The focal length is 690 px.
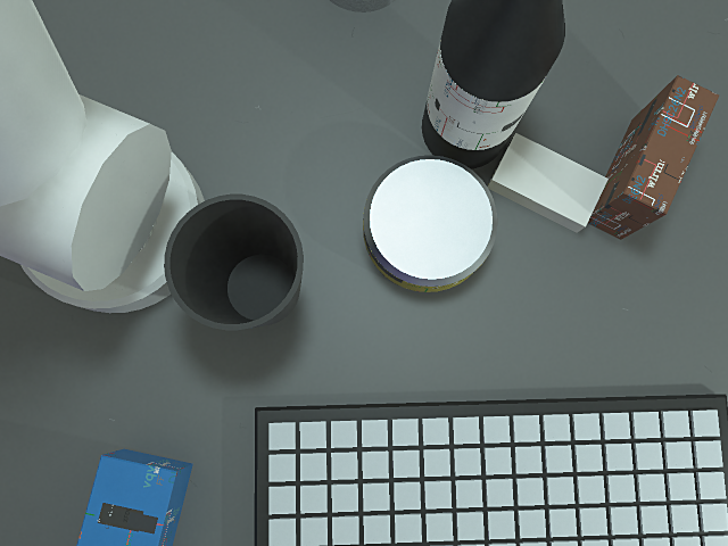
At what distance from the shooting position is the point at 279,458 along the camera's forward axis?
42.6 centimetres

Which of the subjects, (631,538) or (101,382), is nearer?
(631,538)

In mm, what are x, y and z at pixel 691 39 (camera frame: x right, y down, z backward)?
(234, -168, -490)

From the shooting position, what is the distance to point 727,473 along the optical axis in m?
0.429

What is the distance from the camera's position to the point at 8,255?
33.2 cm

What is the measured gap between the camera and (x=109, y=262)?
35.2 centimetres

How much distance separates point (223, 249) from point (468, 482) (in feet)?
0.678

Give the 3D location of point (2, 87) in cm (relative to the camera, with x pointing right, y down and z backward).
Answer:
(-12.6, -6.5, -24.6)

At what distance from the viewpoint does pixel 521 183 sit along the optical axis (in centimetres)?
45.3

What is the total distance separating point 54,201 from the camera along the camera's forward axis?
0.302 m

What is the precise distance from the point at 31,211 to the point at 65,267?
0.095 ft

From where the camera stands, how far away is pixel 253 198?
365 millimetres

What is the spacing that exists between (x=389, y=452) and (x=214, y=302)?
14.1cm

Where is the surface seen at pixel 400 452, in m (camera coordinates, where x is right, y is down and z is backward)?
(0.023, 0.110, -0.427)

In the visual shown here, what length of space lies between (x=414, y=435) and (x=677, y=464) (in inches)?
6.50

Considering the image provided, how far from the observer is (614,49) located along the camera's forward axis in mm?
488

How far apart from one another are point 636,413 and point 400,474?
0.153m

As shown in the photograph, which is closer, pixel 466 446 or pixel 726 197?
pixel 466 446

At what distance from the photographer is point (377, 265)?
17.69 inches

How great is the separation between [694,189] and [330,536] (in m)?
0.334
